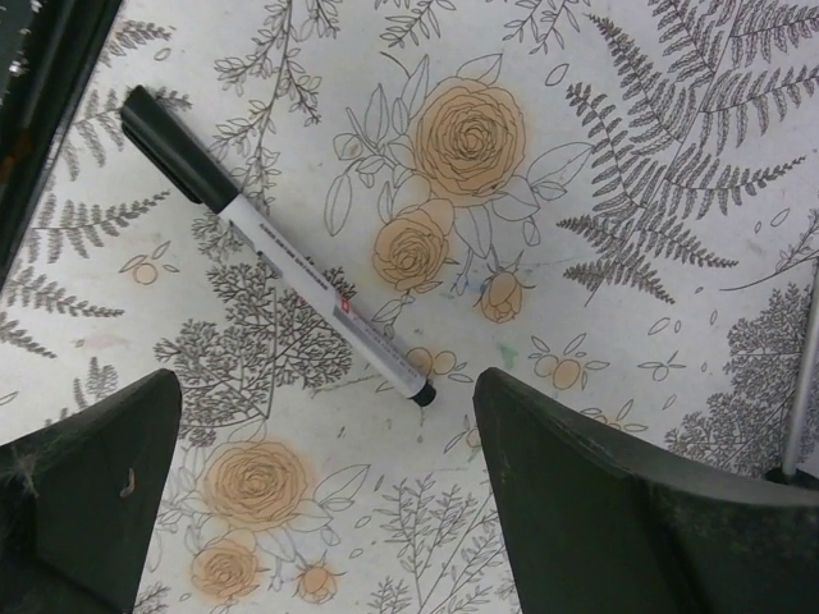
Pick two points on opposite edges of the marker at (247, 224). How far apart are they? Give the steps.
Physical span ≈ 14.2 cm
Endpoints: (124, 102), (427, 404)
Span in the image = √((427 − 124)² + (404 − 102)²) = 428 px
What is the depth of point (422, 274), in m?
0.197
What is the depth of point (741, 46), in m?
0.188
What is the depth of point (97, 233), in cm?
17.8
